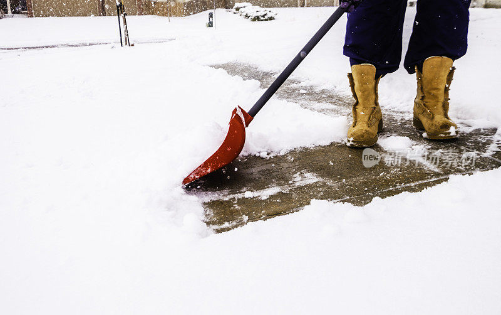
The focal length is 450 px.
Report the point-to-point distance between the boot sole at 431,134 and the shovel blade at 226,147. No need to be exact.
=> approx. 0.8m
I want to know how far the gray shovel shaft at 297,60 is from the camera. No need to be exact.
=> approx. 1.7m
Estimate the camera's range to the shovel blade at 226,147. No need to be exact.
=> approx. 1.5m
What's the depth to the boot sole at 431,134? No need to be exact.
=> approx. 1.7m
